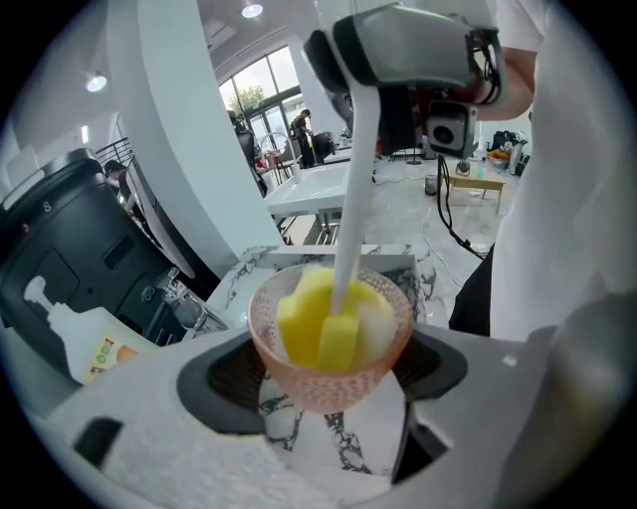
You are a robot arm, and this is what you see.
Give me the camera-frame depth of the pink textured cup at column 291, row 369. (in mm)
57 mm
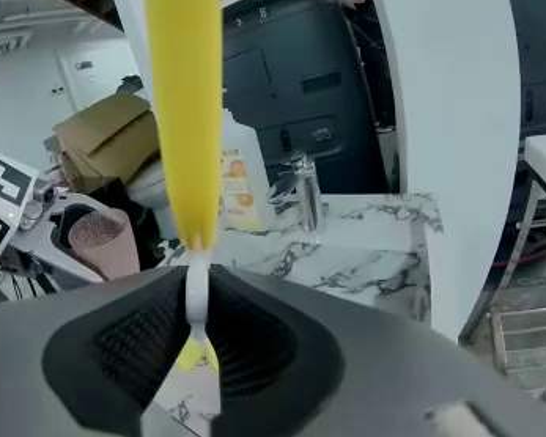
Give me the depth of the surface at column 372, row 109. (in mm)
729 mm
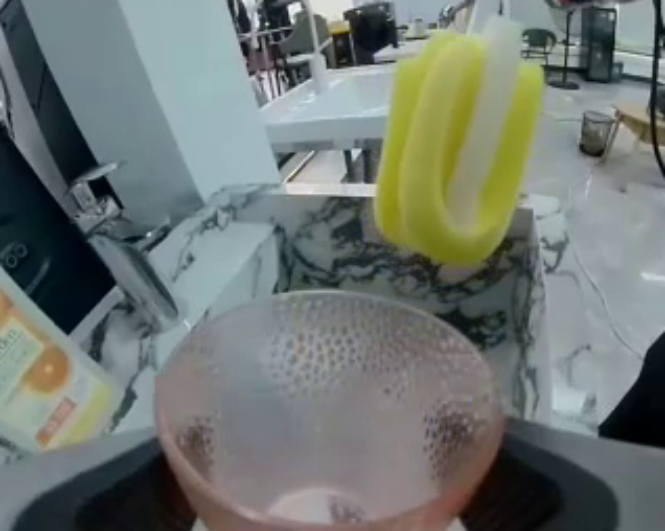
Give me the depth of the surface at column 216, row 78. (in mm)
429 mm
